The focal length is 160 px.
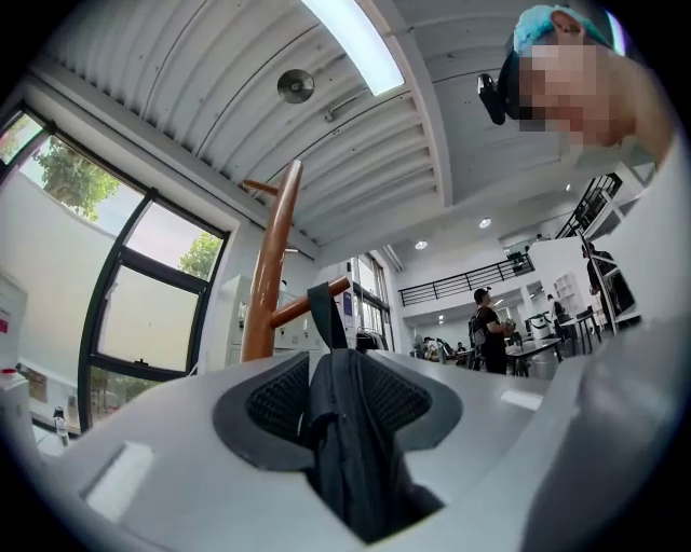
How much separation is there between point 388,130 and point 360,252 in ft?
5.054

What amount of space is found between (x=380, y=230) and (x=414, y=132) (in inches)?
46.26

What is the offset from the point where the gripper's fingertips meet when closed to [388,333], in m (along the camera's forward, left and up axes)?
(5.628, -1.671, -2.172)

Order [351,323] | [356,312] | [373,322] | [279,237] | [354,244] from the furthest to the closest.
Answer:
[373,322]
[356,312]
[351,323]
[354,244]
[279,237]

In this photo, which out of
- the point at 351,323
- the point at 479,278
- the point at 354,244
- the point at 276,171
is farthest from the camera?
the point at 479,278

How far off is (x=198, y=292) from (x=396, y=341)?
598.8 centimetres

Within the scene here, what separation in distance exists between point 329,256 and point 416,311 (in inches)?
218.98

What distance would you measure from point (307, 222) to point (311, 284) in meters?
0.883

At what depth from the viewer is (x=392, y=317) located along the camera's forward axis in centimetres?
602.3

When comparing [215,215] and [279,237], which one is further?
[215,215]

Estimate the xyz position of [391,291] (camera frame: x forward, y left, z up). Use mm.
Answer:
(6300, -1923, -702)

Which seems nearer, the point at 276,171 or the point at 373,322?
the point at 276,171

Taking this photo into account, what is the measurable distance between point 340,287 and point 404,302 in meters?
7.331

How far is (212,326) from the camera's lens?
108.6 cm

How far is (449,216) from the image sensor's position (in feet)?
5.528

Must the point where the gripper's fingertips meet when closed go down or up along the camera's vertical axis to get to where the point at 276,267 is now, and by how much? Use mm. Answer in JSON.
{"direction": "up", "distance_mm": 61}

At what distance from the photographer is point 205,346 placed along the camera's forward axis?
107.1 cm

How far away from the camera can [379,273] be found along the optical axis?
660.6cm

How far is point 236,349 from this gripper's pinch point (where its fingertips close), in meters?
1.033

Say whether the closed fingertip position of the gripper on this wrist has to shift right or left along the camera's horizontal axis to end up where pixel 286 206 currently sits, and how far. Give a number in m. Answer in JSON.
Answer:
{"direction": "left", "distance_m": 0.092}

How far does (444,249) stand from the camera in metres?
6.406

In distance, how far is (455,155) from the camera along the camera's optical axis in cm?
122.8

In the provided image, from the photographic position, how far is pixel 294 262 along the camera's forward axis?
7.128ft

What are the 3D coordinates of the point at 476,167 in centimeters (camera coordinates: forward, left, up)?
(129.1, -145.9, 116.6)

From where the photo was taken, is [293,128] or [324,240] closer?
[293,128]

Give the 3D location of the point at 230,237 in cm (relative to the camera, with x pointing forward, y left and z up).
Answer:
(157.6, 124.2, 40.3)

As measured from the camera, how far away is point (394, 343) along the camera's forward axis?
568.9cm
